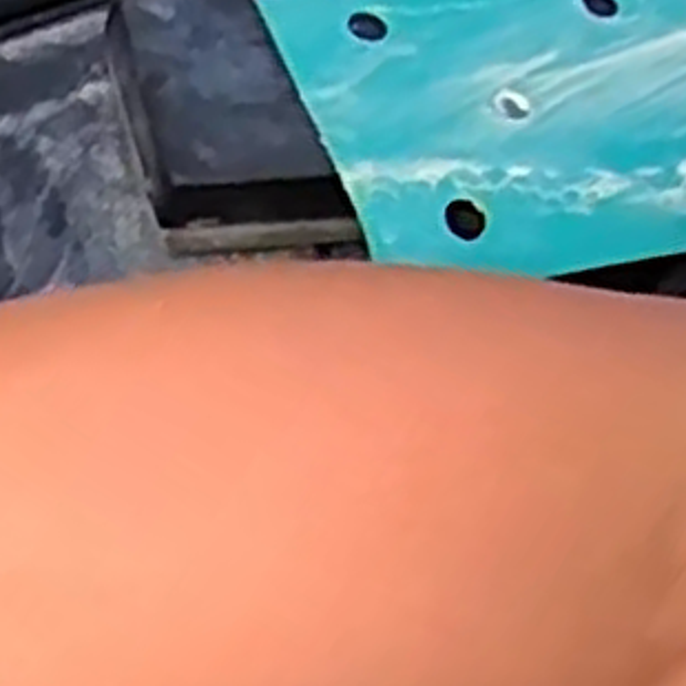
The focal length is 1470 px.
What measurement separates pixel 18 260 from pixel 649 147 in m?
0.151

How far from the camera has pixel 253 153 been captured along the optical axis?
0.329 meters

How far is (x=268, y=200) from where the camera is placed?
1.075ft

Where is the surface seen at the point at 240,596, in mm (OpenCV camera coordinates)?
(-15, 37, 211)

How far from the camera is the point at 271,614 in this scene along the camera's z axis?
0.692 feet

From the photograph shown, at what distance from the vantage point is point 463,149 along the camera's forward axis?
0.340m

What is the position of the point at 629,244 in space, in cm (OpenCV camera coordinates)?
(6.6, -2.2, 34.4)

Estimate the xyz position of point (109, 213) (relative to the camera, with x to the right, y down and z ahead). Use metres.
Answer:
(-0.055, -0.030, 0.344)

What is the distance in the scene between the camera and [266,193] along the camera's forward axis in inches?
12.84

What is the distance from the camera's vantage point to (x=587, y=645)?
225 mm

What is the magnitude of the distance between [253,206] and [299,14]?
5.8cm

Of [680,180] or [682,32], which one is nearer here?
[680,180]

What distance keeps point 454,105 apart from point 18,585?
18.6cm

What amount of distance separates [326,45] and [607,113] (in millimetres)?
70

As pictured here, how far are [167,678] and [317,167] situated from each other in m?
0.148

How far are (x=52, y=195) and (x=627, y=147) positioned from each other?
13.7cm

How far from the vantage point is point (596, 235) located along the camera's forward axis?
0.340m

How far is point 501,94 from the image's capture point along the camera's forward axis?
1.181 ft

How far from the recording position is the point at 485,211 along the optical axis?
0.334 m

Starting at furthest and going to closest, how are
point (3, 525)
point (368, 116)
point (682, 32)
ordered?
point (682, 32), point (368, 116), point (3, 525)

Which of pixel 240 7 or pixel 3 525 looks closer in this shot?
pixel 3 525

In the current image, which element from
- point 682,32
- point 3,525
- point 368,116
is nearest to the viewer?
point 3,525
